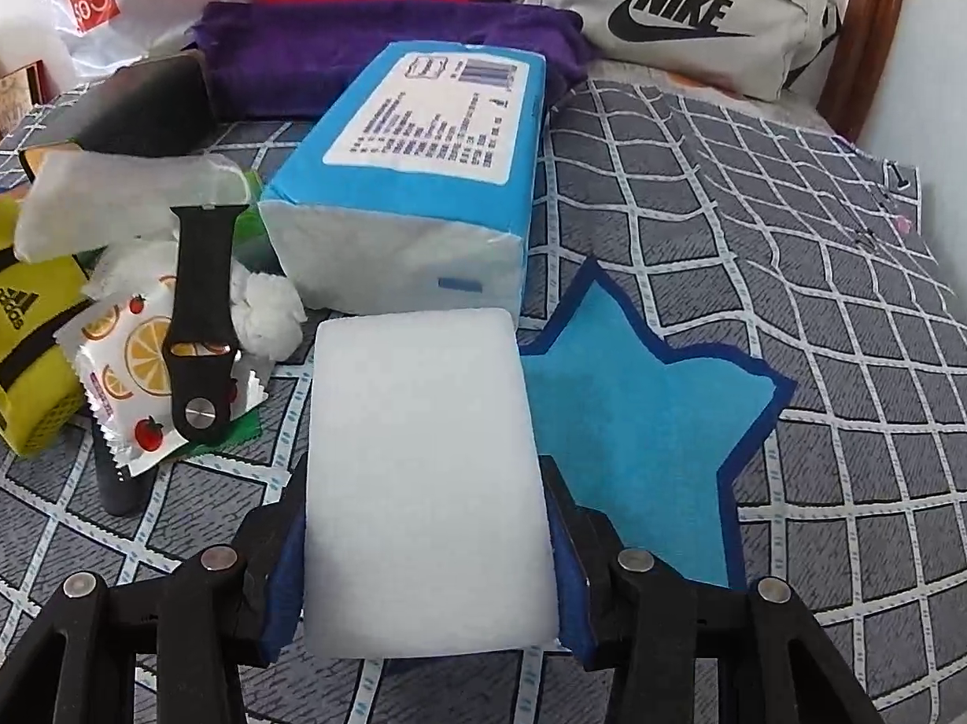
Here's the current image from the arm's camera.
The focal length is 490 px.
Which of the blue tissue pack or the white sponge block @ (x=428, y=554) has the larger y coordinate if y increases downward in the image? the white sponge block
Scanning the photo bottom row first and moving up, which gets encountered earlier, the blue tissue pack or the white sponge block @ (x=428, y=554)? the white sponge block
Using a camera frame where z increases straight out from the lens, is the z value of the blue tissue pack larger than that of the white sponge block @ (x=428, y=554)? yes
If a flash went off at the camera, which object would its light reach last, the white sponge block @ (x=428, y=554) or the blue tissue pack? the blue tissue pack
